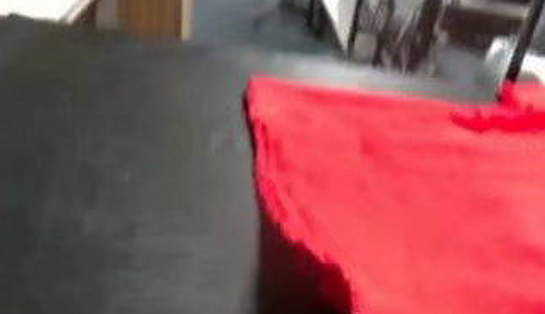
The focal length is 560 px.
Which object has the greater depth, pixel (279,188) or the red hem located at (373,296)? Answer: pixel (279,188)
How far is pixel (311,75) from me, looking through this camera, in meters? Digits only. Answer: 0.627
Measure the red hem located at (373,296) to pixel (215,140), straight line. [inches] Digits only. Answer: 8.2
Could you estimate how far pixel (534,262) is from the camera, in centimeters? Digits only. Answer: 37.3
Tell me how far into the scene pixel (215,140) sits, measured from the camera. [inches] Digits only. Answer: 18.4
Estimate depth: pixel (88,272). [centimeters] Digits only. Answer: 31.2
